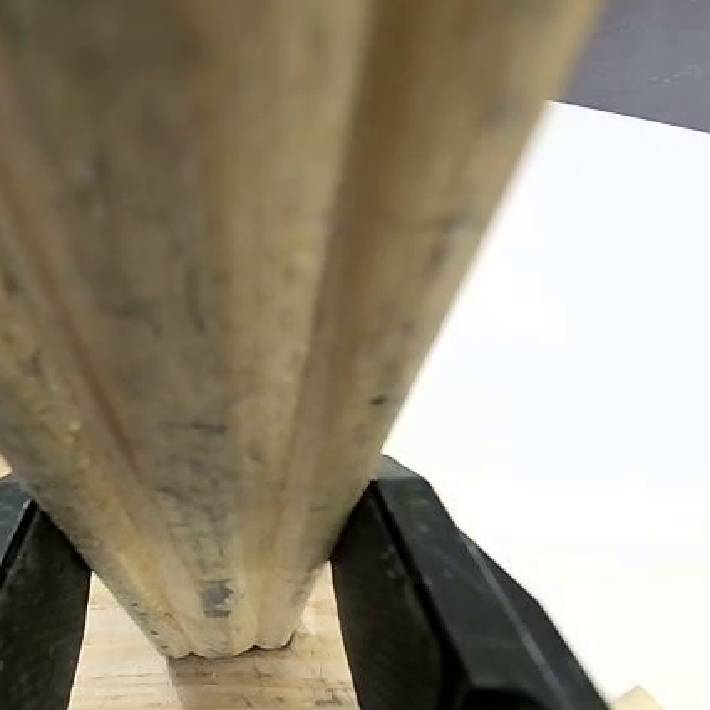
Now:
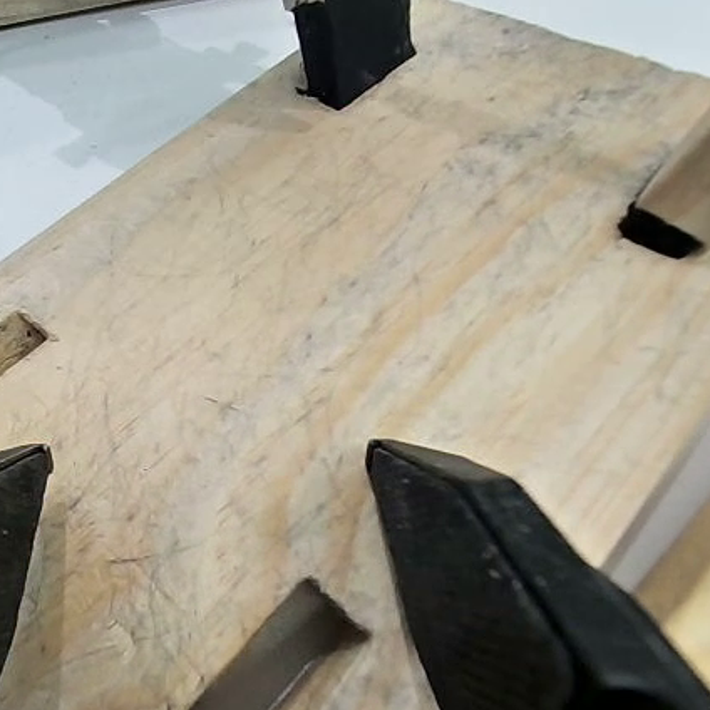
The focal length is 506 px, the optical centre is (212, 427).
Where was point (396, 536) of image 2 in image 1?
on the gripper
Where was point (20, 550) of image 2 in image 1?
on the gripper
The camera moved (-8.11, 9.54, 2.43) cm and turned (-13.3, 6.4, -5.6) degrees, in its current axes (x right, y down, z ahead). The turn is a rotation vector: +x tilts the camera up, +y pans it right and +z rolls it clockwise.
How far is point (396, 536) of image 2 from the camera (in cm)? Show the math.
Same point in image 1: it moves with the camera, so can't triangulate
Estimated depth: about 8.8 cm
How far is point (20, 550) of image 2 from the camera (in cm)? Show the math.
Same point in image 1: it moves with the camera, so can't triangulate
Estimated depth: about 8.8 cm
